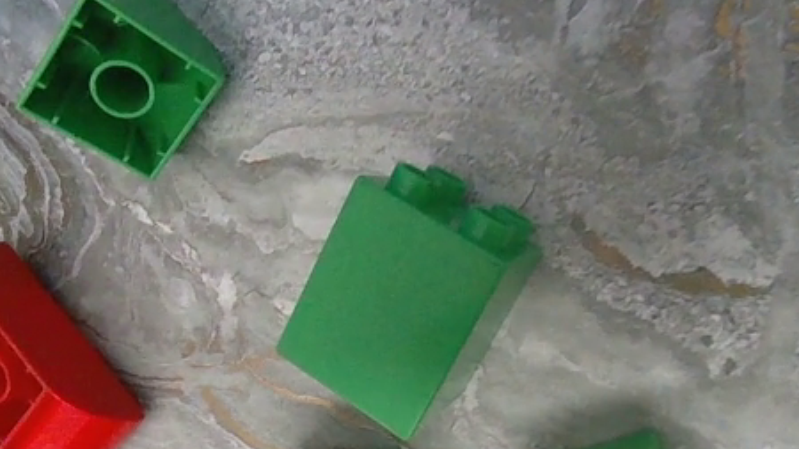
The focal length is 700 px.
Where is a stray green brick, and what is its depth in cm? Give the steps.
Position in the image: (130, 73)
Opposite edges: (90, 145), (172, 2)
Size in the image = √((172 - 90)² + (145 - 2)²) = 165 px
True size ≈ 3.9 cm
Distance = focal length · true size / size in the image = 700 · 3.9 / 165 = 16.5 cm
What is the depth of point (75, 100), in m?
0.155
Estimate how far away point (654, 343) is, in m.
0.141
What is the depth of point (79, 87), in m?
0.156
